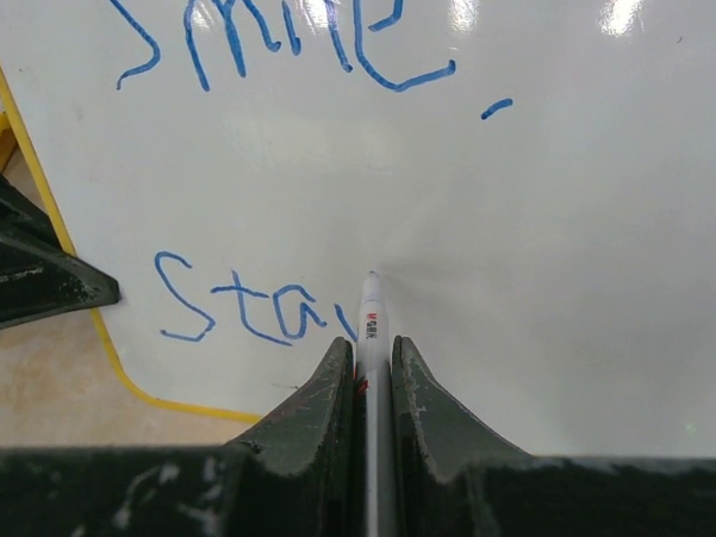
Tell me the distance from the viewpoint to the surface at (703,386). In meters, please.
Somewhere near 0.20 m.

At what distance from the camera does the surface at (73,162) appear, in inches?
The depth is 9 in.

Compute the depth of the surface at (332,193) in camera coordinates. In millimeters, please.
Somewhere near 205 mm.

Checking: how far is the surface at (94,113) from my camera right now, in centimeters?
The depth is 22 cm.

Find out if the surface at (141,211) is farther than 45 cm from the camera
No.

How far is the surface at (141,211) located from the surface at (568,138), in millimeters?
181 mm or so.

